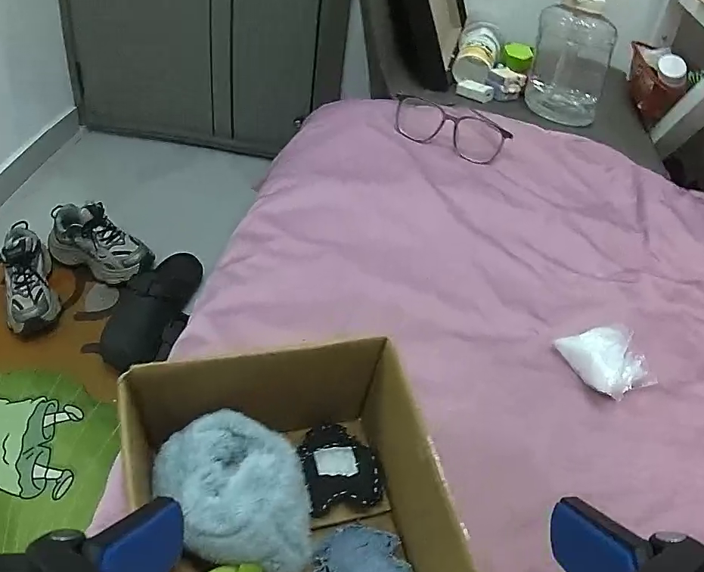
Q: Depth to pixel (277, 194), please. Round it.
A: Around 0.56 meters.
Q: How far do you reckon pixel (164, 183) is from the brown cardboard box near (429, 470)? Round it.
A: Around 1.24 meters.
Q: which is nearer, pixel (559, 476) or the brown cardboard box near (429, 470)
A: The brown cardboard box near (429, 470).
Q: What's the range from the camera to pixel (614, 163)? Round it.
A: Around 0.65 meters.
Q: Which one is less deep in the scene, pixel (485, 374) or pixel (254, 552)?
A: Pixel (254, 552).
Q: Find the depth of pixel (164, 183). Round it.
A: Around 1.35 meters.
Q: I'm wondering how far pixel (277, 194) is from pixel (614, 163). Round it.
A: Around 0.42 meters.
